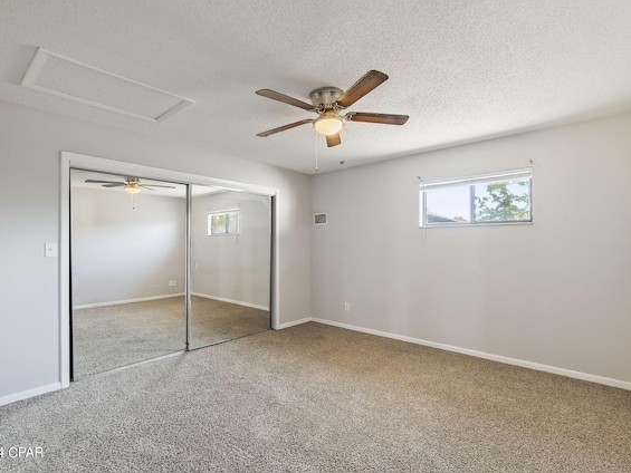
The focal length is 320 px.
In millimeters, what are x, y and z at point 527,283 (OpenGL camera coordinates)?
(2159, -482, -3173)

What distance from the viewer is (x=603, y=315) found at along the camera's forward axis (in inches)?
109

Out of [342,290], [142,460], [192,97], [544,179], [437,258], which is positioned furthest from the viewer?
[342,290]

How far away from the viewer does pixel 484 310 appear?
3460mm

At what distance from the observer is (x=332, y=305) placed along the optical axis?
16.1 feet

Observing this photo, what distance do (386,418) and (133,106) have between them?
125 inches

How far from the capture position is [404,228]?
4.11 m

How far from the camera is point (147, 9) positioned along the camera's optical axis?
1.55 metres

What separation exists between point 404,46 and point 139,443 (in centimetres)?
290

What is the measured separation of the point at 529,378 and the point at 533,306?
0.70m

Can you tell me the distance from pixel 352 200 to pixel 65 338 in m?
3.62

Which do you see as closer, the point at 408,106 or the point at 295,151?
the point at 408,106

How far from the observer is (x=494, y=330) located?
338 cm

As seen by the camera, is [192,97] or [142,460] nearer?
[142,460]

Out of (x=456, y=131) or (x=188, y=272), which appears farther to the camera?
(x=188, y=272)

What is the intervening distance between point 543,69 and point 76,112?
363cm

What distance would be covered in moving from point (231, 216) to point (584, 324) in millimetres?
4123

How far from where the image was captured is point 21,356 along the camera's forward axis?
2608mm

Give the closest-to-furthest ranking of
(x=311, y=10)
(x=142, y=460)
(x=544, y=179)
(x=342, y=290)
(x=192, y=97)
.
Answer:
(x=311, y=10), (x=142, y=460), (x=192, y=97), (x=544, y=179), (x=342, y=290)

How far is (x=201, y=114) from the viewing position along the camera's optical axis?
2.81m

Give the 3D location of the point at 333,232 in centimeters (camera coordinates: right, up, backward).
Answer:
(28, 6, -491)

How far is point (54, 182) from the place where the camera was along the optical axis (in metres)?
2.79

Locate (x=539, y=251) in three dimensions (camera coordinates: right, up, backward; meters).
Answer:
(2.24, -0.15, -3.11)
